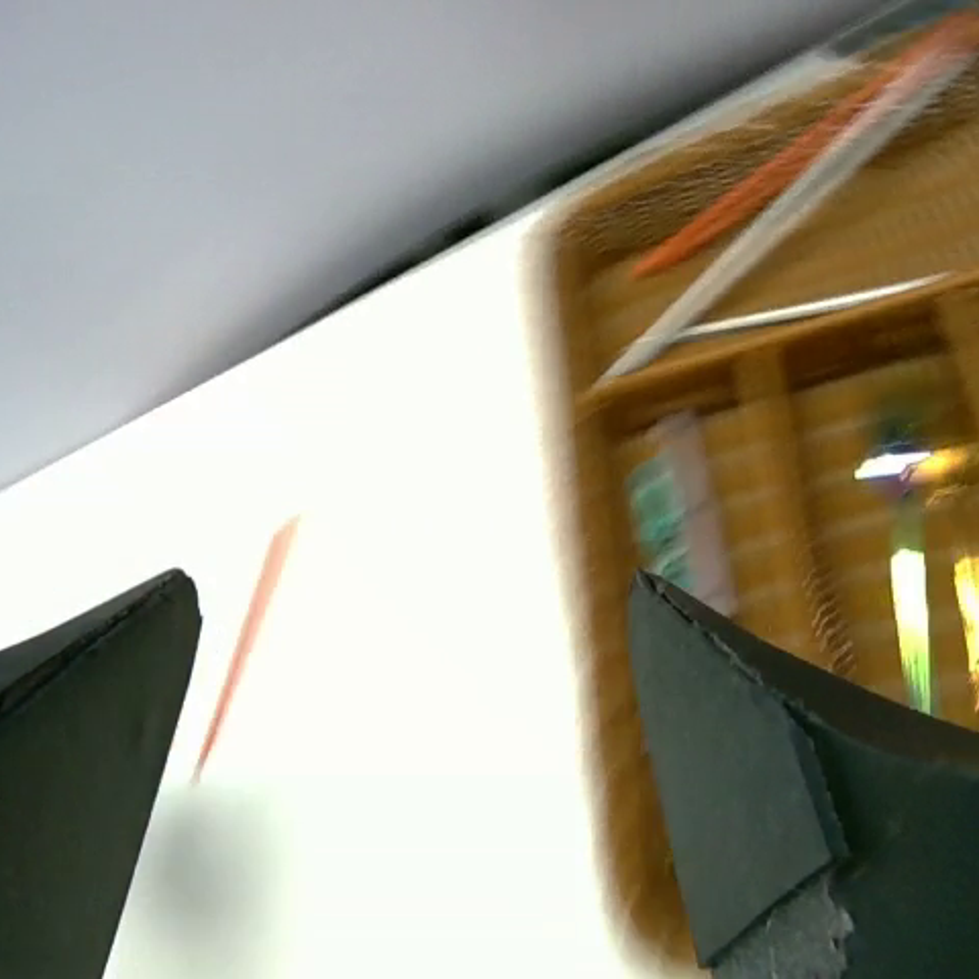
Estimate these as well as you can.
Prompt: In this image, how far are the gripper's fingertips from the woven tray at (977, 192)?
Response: 405 millimeters

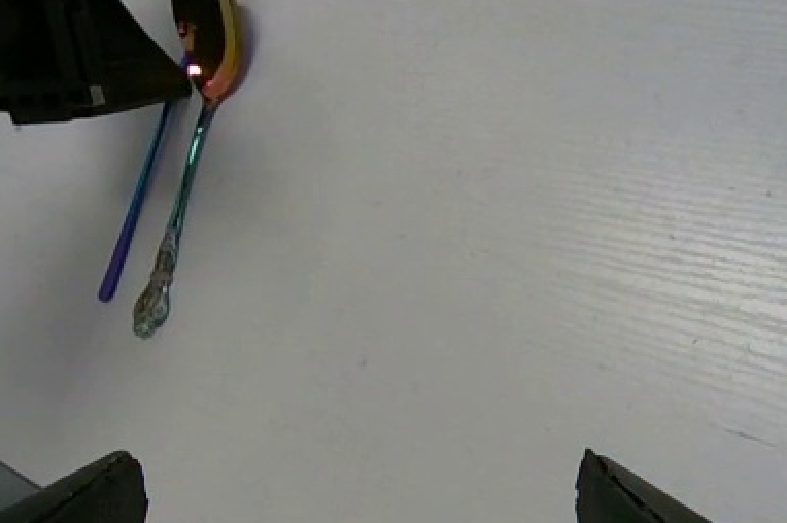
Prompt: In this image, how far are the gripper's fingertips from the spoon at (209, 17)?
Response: 371 millimeters

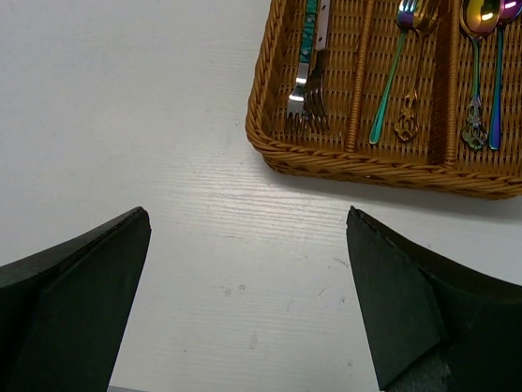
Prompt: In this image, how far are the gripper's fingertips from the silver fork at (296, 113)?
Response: 277 millimeters

